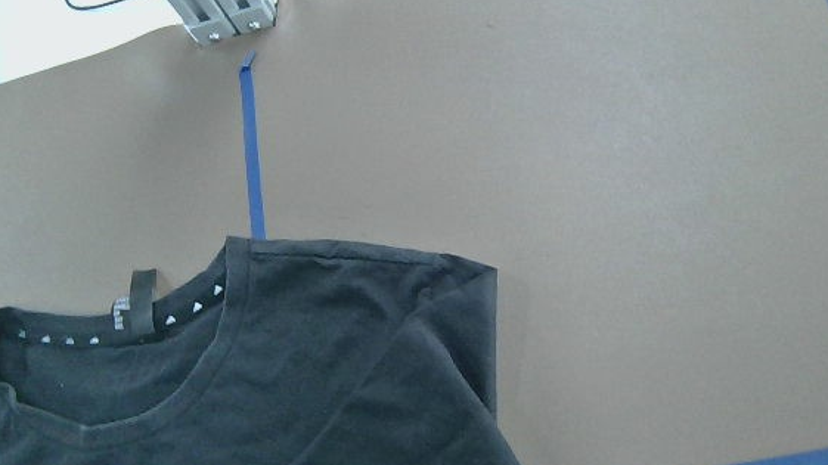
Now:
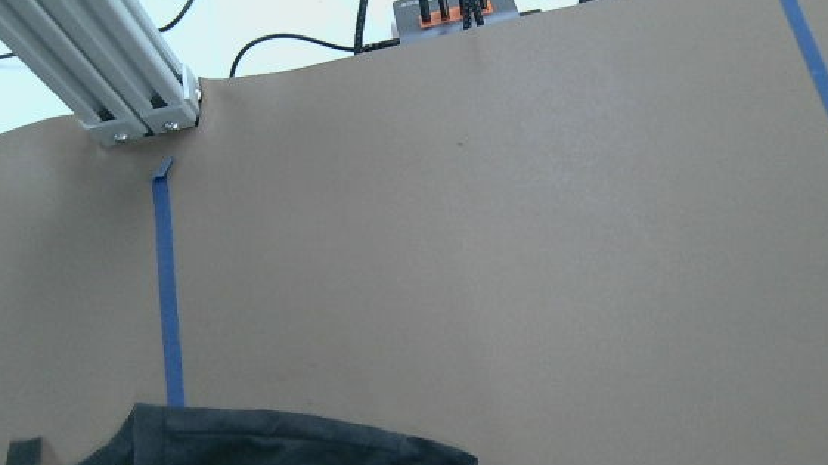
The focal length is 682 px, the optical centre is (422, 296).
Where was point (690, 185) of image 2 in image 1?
[688, 46]
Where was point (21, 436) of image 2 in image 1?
[140, 268]
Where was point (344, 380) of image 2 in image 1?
[391, 215]
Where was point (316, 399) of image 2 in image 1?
[368, 231]
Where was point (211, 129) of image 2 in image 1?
[286, 26]
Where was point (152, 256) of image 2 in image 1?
[240, 128]
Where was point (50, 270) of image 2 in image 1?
[161, 143]
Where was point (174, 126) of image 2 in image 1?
[256, 25]
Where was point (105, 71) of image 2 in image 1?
out of view
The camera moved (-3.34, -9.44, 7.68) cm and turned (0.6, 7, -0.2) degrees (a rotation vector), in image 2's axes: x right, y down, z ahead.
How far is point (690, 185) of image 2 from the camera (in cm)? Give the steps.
Same point in image 1: (688, 46)
Lens distortion: small
Corrected for the turn = (688, 46) rotated by (-0.6, -7, 0.2) degrees = (596, 64)
Shift in y = 64 - 185 = -121 px
Pixels from centre = 64 - 296 = -232 px
Depth = (focal length * move down - pixels from centre * move ahead) / shift = (682 * (-9.44) - (-232) * 7.68) / (-121) = (-6438.08 - (-1781.76)) / (-121) = -4656.32 / (-121) = 38.5 cm
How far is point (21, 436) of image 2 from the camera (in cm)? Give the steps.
Same point in image 1: (140, 268)
Lens distortion: small
Corrected for the turn = (140, 268) rotated by (-0.6, -7, 0.2) degrees = (37, 272)
Shift in y = 272 - 436 = -164 px
Pixels from centre = 272 - 296 = -24 px
Depth = (focal length * move down - pixels from centre * move ahead) / shift = (682 * (-9.44) - (-24) * 7.68) / (-164) = (-6438.08 - (-184.32)) / (-164) = -6253.76 / (-164) = 38.1 cm
